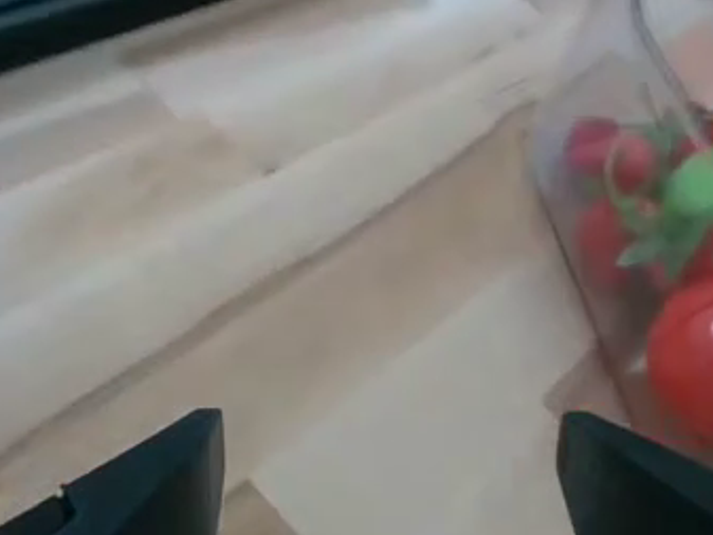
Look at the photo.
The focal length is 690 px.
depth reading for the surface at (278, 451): 0.202 m
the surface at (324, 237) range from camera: 0.258 m
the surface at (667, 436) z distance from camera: 0.234 m
